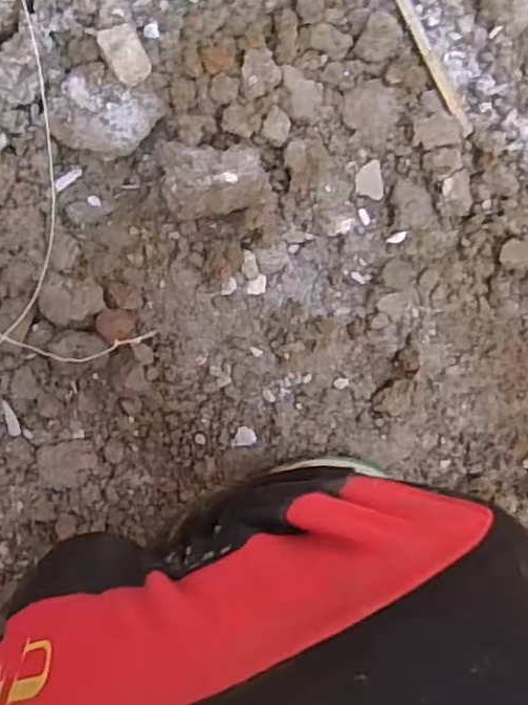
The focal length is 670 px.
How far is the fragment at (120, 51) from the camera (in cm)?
50.7
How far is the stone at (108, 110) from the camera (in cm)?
54.4
